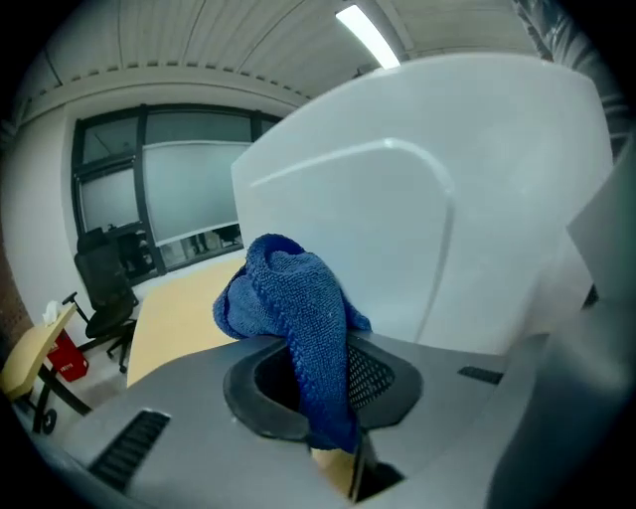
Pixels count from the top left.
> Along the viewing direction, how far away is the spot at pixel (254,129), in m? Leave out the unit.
1.953
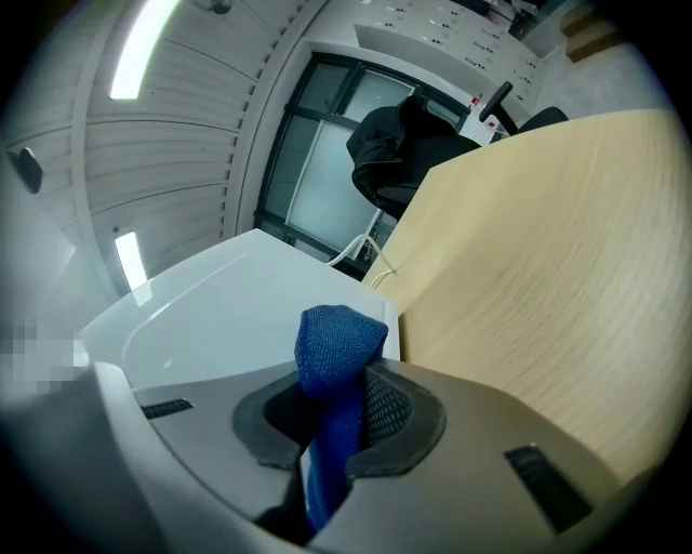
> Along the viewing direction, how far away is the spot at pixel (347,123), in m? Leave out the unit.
1.649
